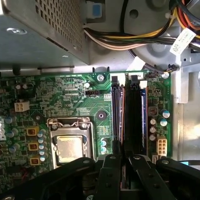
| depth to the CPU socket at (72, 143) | 193 mm. |
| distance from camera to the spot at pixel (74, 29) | 127 mm. |
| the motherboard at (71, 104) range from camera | 192 mm. |
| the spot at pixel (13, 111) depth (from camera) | 198 mm. |
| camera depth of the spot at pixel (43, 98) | 194 mm. |
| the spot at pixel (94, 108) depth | 190 mm. |
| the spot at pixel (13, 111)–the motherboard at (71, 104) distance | 70 mm. |
